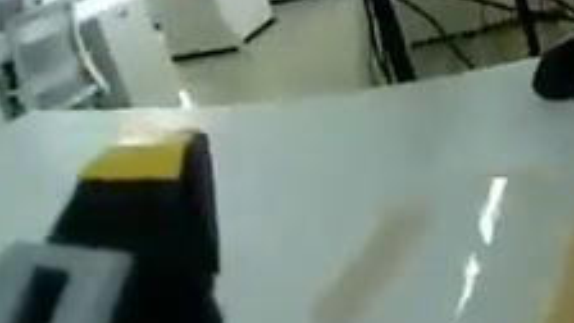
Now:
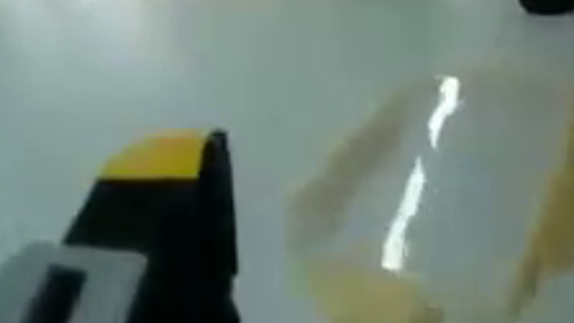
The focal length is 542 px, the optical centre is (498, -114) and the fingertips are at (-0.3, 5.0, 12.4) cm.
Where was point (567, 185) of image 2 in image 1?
out of view
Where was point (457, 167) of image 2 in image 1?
[469, 266]
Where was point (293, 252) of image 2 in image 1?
out of view
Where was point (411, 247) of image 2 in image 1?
out of view
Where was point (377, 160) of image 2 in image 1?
[391, 264]
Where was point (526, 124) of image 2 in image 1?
[538, 215]
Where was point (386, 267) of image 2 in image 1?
out of view
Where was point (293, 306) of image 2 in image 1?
out of view
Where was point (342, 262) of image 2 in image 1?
out of view
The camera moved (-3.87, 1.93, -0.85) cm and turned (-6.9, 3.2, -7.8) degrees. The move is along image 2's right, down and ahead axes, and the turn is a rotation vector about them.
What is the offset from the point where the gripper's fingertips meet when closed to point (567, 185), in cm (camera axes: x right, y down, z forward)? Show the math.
Same point in image 1: out of view, so can't triangulate
Estimated depth ~ 26.9 cm
Right of the camera ~ 3.9 cm
Down from the camera ~ 16.8 cm
Offset = (right, down, depth) - fingertips = (3.9, 16.8, 26.9) - (-0.3, 5.0, 12.4) = (4.2, 11.8, 14.5) cm
Between the fingers? no
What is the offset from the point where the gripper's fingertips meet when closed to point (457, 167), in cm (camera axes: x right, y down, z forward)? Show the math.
Same point in image 1: (469, 266)
Lens distortion: too large to triangulate
Estimated depth ~ 30.7 cm
Right of the camera ~ -2.6 cm
Down from the camera ~ 17.7 cm
Offset = (right, down, depth) - fingertips = (-2.6, 17.7, 30.7) - (-0.3, 5.0, 12.4) = (-2.3, 12.7, 18.3) cm
Between the fingers? no
